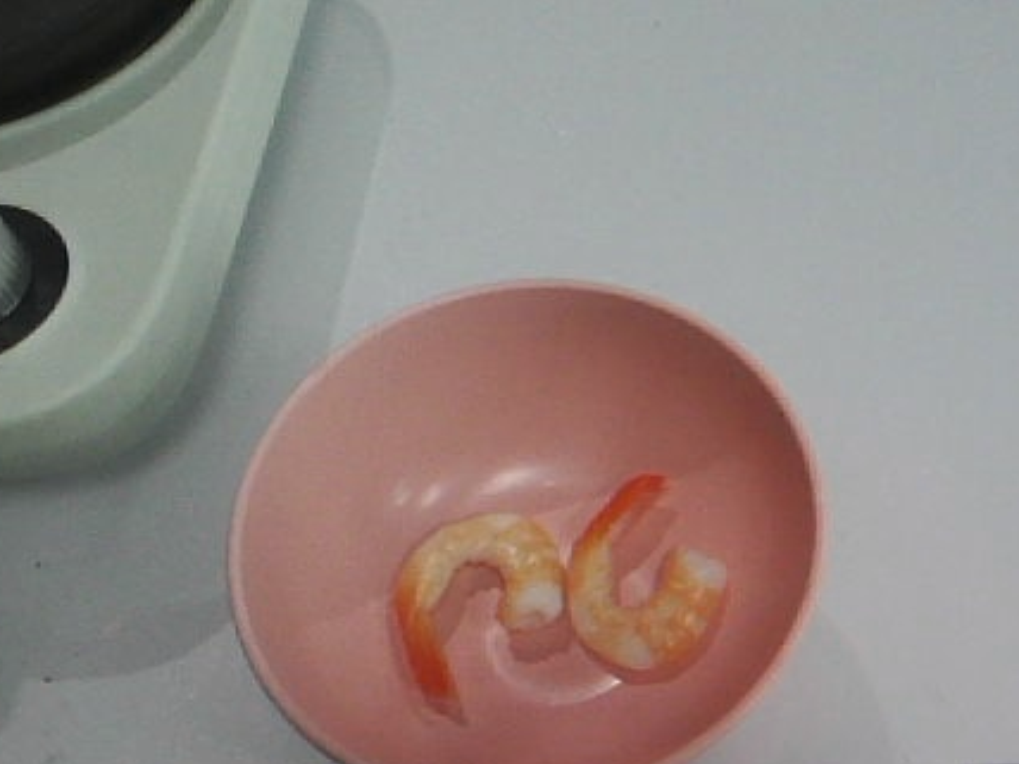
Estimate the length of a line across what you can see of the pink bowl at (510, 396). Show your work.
Actual size ≈ 13.2 cm
Edges: (232, 545), (820, 545)
Apparent size = 820 - 232 = 588 px
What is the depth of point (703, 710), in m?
0.28
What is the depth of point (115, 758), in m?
0.31
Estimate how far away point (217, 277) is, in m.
0.33
